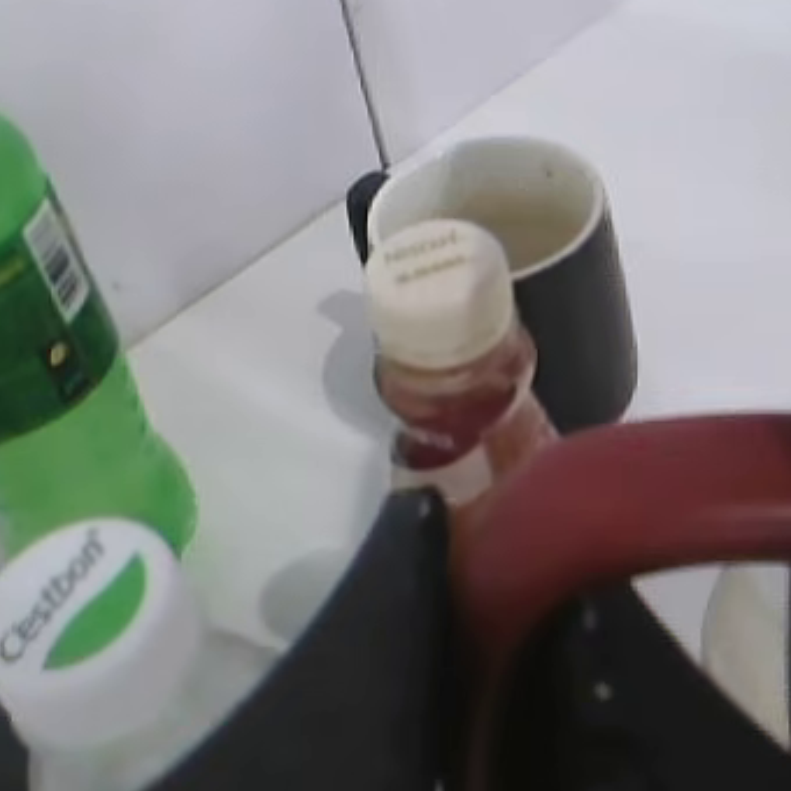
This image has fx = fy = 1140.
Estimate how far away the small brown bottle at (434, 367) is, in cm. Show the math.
Actual size ~ 3.6 cm
Edges: (378, 377), (534, 351)
Size in the image = sqrt((534 - 378)**2 + (377 - 351)**2) = 158 px
Distance = focal length * actual size / size in the image = 1140 * 3.6 / 158 = 26.0 cm
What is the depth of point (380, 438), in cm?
42.1
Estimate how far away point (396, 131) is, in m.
0.56
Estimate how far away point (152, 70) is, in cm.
44.7
